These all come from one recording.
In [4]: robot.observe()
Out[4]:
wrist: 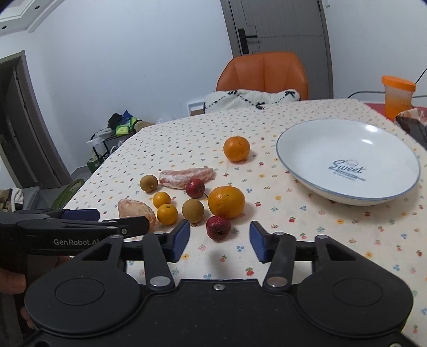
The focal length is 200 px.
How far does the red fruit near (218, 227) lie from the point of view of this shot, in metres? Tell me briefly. The depth is 0.186 m.
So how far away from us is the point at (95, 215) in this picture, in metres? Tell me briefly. Looks like 0.221 m.
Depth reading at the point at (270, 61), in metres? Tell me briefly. Looks like 0.864 m.
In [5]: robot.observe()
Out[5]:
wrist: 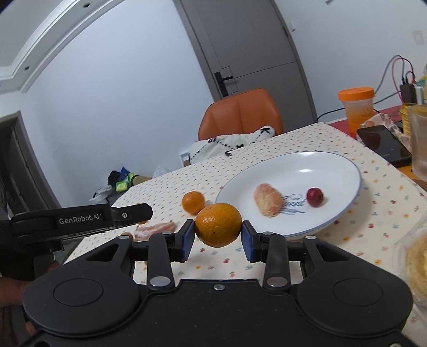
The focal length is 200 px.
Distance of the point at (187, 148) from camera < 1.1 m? No.
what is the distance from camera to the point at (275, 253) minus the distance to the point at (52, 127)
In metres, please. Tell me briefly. That's about -1.723 m.
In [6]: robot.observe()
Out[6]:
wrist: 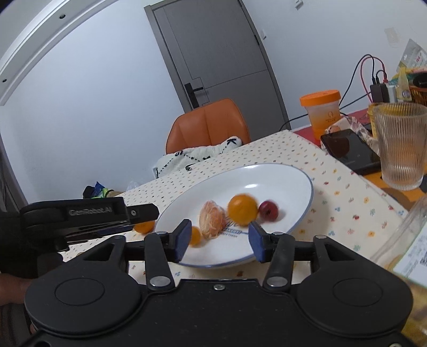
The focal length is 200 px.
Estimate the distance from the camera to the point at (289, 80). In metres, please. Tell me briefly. Somewhere near 1.362 m.
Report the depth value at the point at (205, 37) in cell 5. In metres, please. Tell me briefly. About 1.459 m from the camera.
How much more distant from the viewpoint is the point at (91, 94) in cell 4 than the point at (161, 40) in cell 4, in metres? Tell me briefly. by 0.304 m
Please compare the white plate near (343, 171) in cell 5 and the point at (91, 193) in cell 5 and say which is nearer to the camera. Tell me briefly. Looks like the white plate near (343, 171) in cell 5.
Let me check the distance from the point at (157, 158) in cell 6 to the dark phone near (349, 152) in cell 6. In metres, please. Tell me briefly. They're about 1.736 m apart.
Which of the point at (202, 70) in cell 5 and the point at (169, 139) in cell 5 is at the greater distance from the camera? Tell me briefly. That would be the point at (169, 139) in cell 5.
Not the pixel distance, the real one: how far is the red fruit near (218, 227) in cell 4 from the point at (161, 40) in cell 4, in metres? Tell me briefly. Approximately 1.828 m.
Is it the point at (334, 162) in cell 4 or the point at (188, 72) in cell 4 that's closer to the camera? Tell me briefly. I'd say the point at (334, 162) in cell 4.
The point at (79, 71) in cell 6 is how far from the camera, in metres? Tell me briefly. Somewhere near 1.428 m.
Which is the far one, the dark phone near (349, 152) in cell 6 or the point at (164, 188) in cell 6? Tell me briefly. The point at (164, 188) in cell 6 is more distant.
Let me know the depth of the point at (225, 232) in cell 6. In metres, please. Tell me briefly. Looks like 0.245 m.
